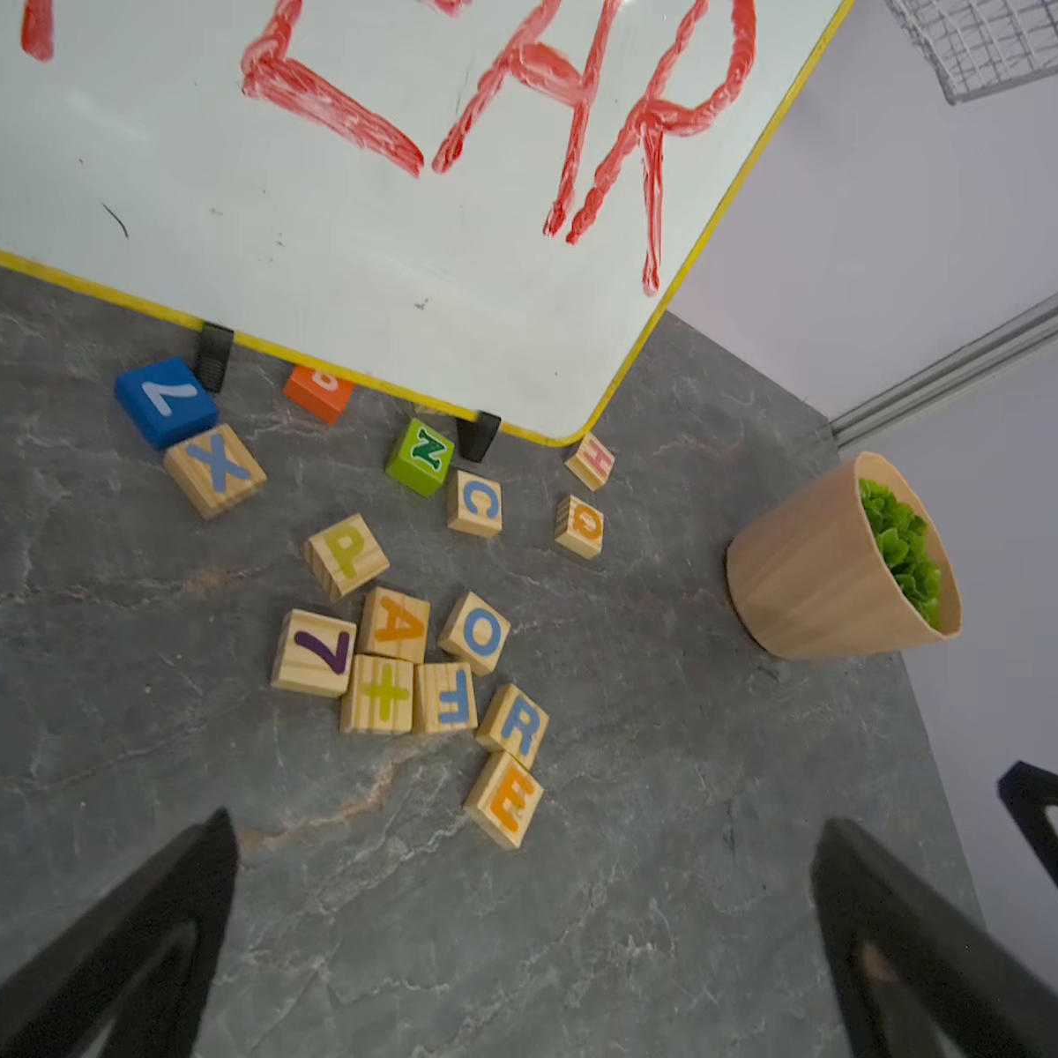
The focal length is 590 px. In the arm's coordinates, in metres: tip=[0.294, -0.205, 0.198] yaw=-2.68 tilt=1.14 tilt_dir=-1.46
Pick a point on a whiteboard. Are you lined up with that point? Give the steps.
Whiteboard: at (160, 152)
Going straight down, the gripper lands at: (210, 890)
Error right in the image ≈ -0.094 m
Error up in the image ≈ 0.232 m
Image right, in the arm's axes = (cos(yaw), sin(yaw)) = (cos(-2.68), sin(-2.68)) = (-0.895, -0.445)
Image up, in the arm's axes = (-sin(yaw), cos(yaw)) = (0.445, -0.895)
Move = error right × image right + error up × image up = -0.094 × (-0.895, -0.445) + 0.232 × (0.445, -0.895) = (0.187, -0.166) m
Goal = tip + move = (0.294, -0.205) + (0.187, -0.166) = (0.481, -0.371) m
Length of the move = √(0.187² + (-0.166)²) = 0.250 m
Lined up (within 0.02 m)? 0.250 ≥ 0.02, so no
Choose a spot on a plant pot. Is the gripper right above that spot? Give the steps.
Plant pot: at (818, 597)
Going straight down, the gripper lands at: (210, 890)
Error right in the image ≈ 0.348 m
Error up in the image ≈ 0.170 m
Image right, in the arm's axes = (cos(yaw), sin(yaw)) = (cos(-2.68), sin(-2.68)) = (-0.895, -0.445)
Image up, in the arm's axes = (-sin(yaw), cos(yaw)) = (0.445, -0.895)
Move = error right × image right + error up × image up = 0.348 × (-0.895, -0.445) + 0.170 × (0.445, -0.895) = (-0.236, -0.307) m
Goal = tip + move = (0.294, -0.205) + (-0.236, -0.307) = (0.058, -0.512) m
Length of the move = √((-0.236)² + (-0.307)²) = 0.387 m
Lined up (within 0.02 m)? 0.387 ≥ 0.02, so no
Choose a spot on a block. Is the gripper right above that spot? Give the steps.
Block: at (172, 409)
Going straight down, the gripper lands at: (210, 890)
Error right in the image ≈ -0.061 m
Error up in the image ≈ 0.169 m
Image right, in the arm's axes = (cos(yaw), sin(yaw)) = (cos(-2.68), sin(-2.68)) = (-0.895, -0.445)
Image up, in the arm's axes = (-sin(yaw), cos(yaw)) = (0.445, -0.895)
Move = error right × image right + error up × image up = -0.061 × (-0.895, -0.445) + 0.169 × (0.445, -0.895) = (0.130, -0.124) m
Goal = tip + move = (0.294, -0.205) + (0.130, -0.124) = (0.424, -0.329) m
Length of the move = √(0.130² + (-0.124)²) = 0.180 m
Lined up (within 0.02 m)? 0.180 ≥ 0.02, so no
